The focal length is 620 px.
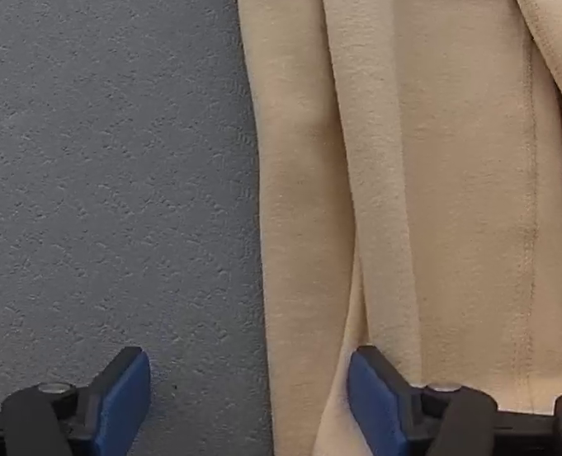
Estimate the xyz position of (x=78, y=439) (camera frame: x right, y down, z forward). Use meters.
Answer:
(-0.032, 0.034, 0.091)

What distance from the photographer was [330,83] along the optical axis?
0.621ft

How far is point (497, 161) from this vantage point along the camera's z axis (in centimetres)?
19.2

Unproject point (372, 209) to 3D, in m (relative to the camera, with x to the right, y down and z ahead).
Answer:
(0.025, -0.005, 0.166)

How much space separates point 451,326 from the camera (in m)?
0.173

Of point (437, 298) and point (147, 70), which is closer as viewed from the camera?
point (437, 298)

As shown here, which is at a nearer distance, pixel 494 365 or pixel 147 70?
pixel 494 365

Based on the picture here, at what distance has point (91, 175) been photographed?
0.186 m

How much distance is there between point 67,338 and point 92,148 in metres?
0.061

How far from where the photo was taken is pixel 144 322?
0.566 feet

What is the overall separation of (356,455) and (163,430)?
55 mm

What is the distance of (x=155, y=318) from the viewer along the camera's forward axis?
0.173 meters

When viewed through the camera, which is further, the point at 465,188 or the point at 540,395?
the point at 465,188

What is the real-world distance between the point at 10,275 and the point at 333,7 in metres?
0.130

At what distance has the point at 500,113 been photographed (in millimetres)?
198

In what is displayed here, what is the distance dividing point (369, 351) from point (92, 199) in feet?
0.325

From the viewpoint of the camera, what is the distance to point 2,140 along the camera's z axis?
18.8 cm

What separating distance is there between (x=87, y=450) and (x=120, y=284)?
0.289ft

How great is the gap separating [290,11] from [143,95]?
0.057 metres

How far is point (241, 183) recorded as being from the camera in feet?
0.622

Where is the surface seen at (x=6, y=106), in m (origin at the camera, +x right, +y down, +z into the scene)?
(-0.093, -0.041, 0.192)
